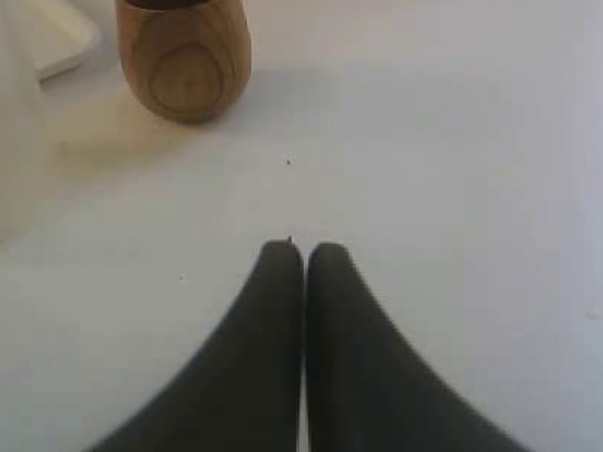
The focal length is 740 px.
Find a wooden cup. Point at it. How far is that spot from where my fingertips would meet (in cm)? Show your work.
Where the fingertips would meet: at (303, 324), depth ≈ 12.0 cm
Wooden cup: at (181, 21), depth ≈ 41.3 cm
Forward = object depth - fingertip depth = 41.3 - 12.0 = 29.3 cm
Right of the fingertips ≈ -6.5 cm
Down from the fingertips ≈ -8.7 cm
Straight-line distance = √(forward² + right² + down²) = √(29.3² + (-6.5)² + (-8.7)²) = 31.2 cm
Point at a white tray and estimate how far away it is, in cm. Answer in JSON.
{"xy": [59, 33], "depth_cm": 57.7}
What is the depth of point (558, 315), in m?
0.33
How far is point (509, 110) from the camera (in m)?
0.46
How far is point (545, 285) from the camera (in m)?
0.34
